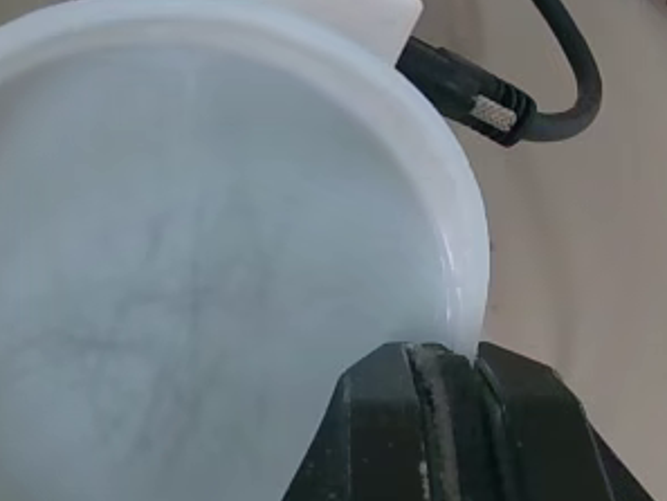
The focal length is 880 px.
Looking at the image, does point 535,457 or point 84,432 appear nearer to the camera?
point 535,457

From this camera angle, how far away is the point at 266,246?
0.348ft

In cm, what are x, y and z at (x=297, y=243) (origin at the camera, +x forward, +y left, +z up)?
(10.5, 0.4, 0.1)

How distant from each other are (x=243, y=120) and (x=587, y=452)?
0.178 feet

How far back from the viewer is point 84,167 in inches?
4.02

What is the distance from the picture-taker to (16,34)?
0.09 meters

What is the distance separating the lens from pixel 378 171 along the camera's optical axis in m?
0.10

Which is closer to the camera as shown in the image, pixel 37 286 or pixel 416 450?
pixel 416 450

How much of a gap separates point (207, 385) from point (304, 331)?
14 mm

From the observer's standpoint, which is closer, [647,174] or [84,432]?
[84,432]

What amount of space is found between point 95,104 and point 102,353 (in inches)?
1.18

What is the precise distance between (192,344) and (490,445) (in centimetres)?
4.9

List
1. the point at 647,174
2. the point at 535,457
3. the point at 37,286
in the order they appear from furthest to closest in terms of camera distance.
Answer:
the point at 647,174 → the point at 37,286 → the point at 535,457

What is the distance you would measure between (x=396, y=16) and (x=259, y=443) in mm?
81

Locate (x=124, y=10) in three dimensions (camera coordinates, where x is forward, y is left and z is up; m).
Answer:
(0.089, 0.021, 0.024)

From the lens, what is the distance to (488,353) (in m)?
0.08

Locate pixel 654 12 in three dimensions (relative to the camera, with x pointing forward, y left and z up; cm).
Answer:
(28.7, -10.6, 7.8)

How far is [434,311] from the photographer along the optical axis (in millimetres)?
101

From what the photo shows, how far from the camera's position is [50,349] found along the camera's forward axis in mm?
105

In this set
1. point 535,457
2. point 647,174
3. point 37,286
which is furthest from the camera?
point 647,174

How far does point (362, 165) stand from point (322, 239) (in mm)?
10

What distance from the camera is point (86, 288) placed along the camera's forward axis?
10.6cm

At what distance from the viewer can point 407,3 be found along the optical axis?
0.508 feet
